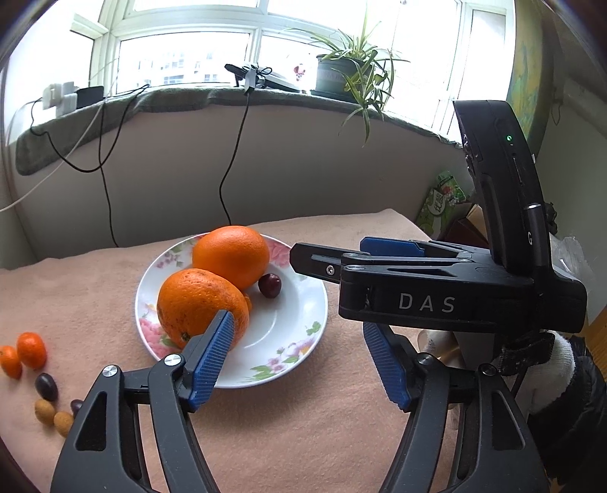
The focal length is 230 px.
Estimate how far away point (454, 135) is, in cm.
149.5
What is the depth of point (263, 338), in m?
0.196
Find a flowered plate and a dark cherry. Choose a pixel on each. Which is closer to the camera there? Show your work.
Flowered plate: at (304, 322), depth: about 19.8 cm
Dark cherry: at (270, 285), depth: about 22.6 cm
Compare the depths: 19.8 < 22.6
Closer: flowered plate
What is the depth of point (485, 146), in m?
0.067
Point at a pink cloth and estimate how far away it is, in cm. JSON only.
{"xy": [304, 436], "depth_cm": 13.4}
